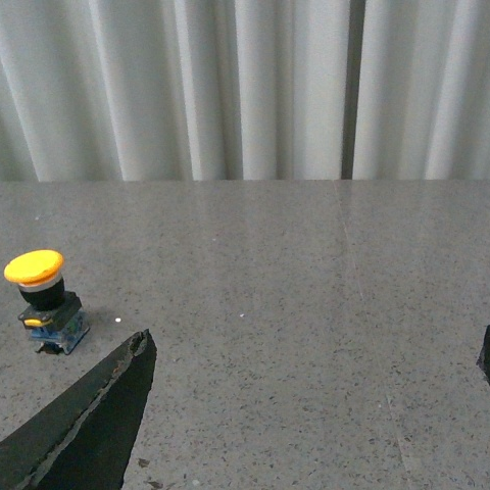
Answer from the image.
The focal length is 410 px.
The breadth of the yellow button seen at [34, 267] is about 3.7 cm.
